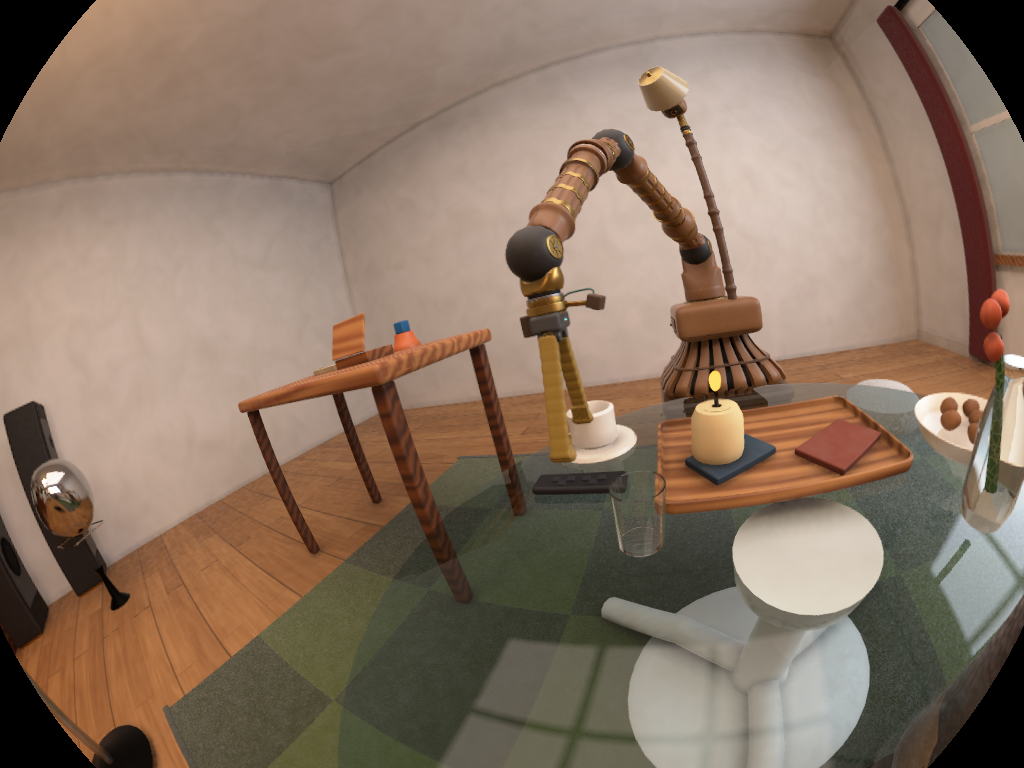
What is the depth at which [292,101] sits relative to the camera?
5.906 feet

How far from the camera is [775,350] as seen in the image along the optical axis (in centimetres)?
235.9

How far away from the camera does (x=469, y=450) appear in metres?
2.277

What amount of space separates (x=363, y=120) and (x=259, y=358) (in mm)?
2672

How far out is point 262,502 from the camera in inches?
78.85

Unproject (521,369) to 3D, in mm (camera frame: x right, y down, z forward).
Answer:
(93, -143, 3353)

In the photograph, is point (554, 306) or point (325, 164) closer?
point (554, 306)

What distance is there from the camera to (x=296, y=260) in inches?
127.12

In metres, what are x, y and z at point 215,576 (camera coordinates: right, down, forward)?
(-1.557, 1.011, 1.101)

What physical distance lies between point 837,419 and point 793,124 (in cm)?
320.9

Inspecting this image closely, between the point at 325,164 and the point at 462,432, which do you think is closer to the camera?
the point at 462,432

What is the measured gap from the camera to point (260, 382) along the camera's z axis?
2769 mm

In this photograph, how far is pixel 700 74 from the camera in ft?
5.987

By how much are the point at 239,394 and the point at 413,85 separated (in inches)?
132.55

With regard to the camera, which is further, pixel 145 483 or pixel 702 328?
pixel 145 483

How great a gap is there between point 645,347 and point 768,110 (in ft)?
8.630

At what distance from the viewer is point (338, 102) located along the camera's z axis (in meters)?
2.104

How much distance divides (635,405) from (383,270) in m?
3.112

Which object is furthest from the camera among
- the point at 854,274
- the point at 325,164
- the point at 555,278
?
the point at 325,164

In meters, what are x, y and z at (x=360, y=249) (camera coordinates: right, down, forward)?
(-1.873, -1.663, 3.712)

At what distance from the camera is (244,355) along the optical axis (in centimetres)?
262.0

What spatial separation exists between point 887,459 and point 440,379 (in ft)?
12.280

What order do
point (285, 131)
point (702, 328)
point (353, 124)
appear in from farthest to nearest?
point (353, 124) > point (285, 131) > point (702, 328)
